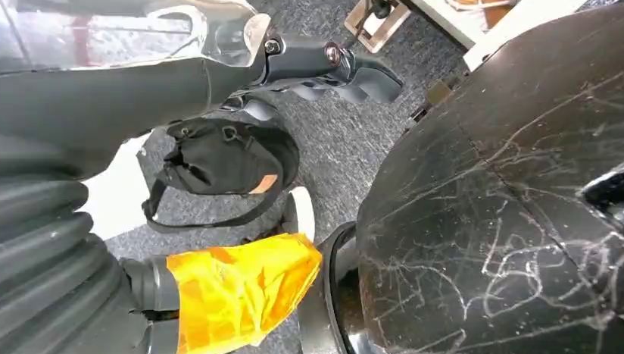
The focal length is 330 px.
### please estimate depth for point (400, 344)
2.9 in

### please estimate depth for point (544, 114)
3.0 in

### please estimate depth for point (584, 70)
2.9 in

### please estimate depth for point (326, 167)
70.0 in

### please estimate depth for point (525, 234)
2.5 in

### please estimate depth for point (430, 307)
2.8 in

